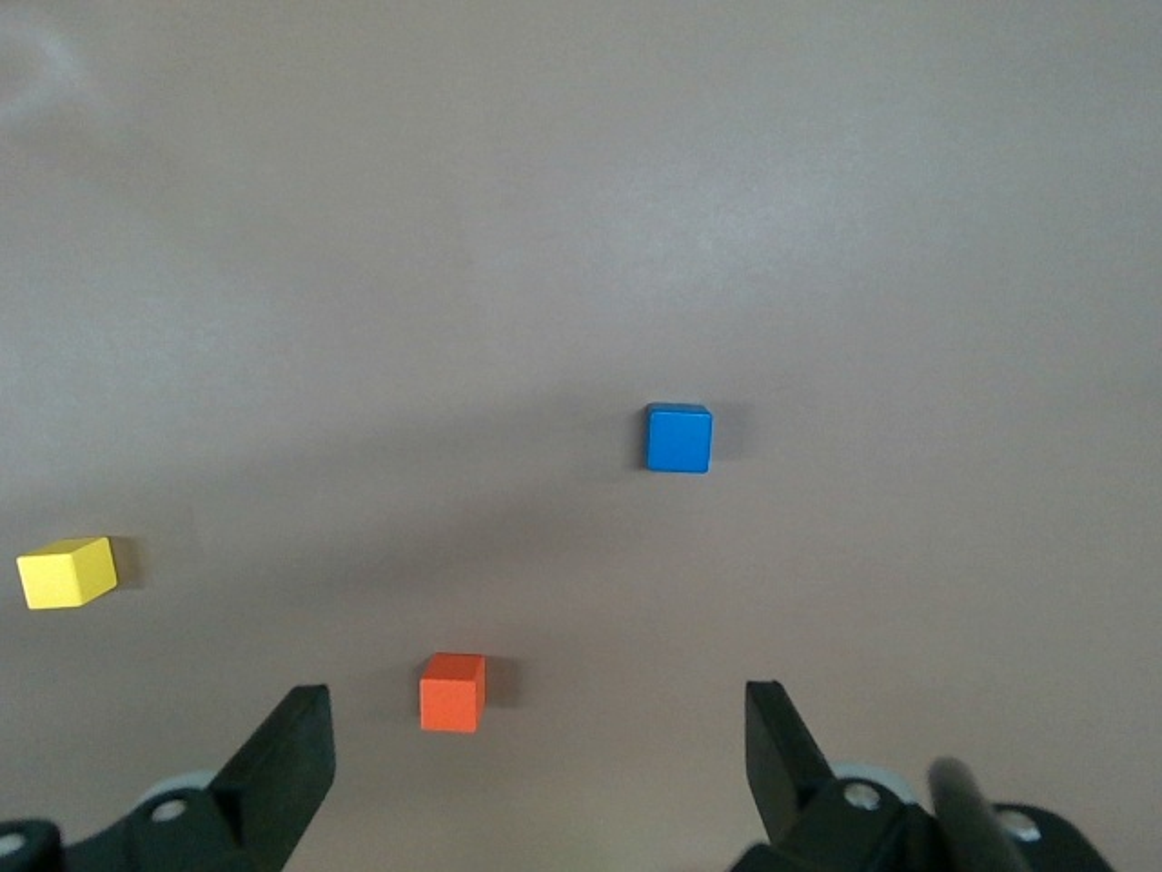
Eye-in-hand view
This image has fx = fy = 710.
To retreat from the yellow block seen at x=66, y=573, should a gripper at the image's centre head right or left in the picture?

right

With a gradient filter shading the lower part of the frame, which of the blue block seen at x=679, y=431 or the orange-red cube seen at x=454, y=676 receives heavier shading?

the orange-red cube

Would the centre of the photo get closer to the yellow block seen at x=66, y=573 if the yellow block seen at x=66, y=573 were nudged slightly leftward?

no

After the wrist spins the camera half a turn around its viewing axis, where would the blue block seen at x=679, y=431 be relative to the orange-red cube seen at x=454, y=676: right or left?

left

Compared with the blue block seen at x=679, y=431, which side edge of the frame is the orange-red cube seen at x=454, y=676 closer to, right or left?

left

